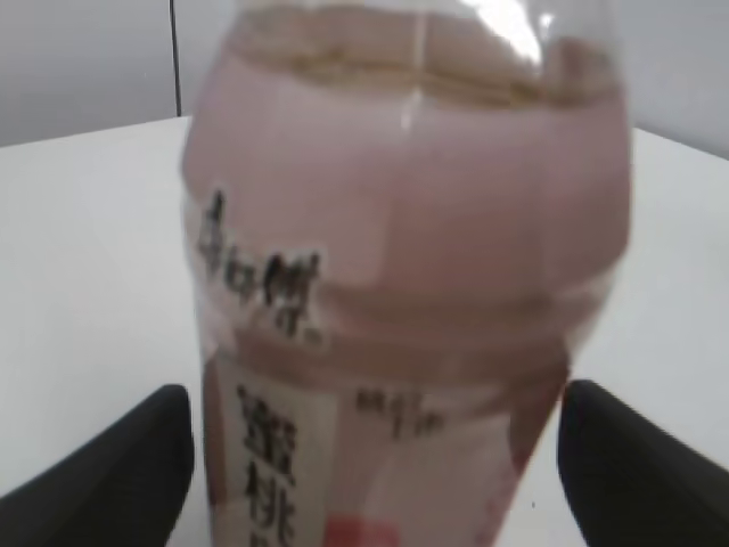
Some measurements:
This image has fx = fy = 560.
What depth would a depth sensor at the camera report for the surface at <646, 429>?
The surface at <646, 429> appears at a camera distance of 0.10 m.
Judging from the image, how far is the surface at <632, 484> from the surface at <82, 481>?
Straight-line distance, the surface at <632, 484> to the surface at <82, 481>: 0.08 m.
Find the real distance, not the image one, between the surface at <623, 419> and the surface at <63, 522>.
The 3D distance between the surface at <623, 419> and the surface at <63, 522> comes to 0.09 m.
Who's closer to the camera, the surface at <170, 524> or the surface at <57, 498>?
Of the surface at <170, 524> and the surface at <57, 498>, the one in front from the camera's view is the surface at <57, 498>.
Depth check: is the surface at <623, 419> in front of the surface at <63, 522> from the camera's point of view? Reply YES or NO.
NO.
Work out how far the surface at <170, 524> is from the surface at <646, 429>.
The straight-line distance between the surface at <170, 524> and the surface at <646, 429> is 0.09 m.
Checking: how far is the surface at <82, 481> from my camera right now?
From the look of it, the surface at <82, 481> is 0.08 m from the camera.
